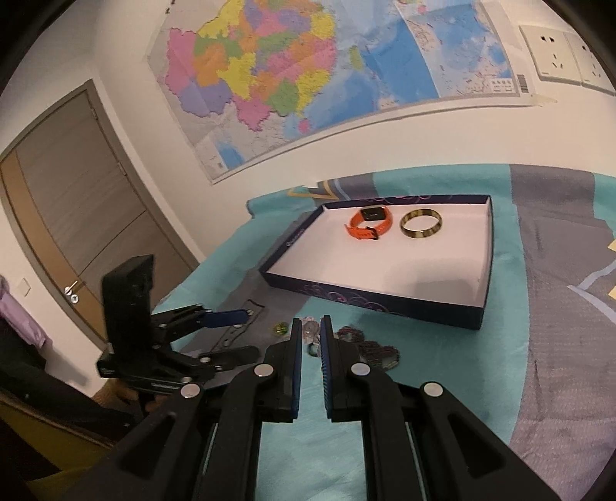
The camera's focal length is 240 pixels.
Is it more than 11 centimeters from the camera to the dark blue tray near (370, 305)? Yes
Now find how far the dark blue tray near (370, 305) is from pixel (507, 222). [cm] Around 21.5 centimeters
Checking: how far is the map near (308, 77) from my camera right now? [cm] Around 33.7 centimeters
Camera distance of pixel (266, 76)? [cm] Around 37.4 centimeters
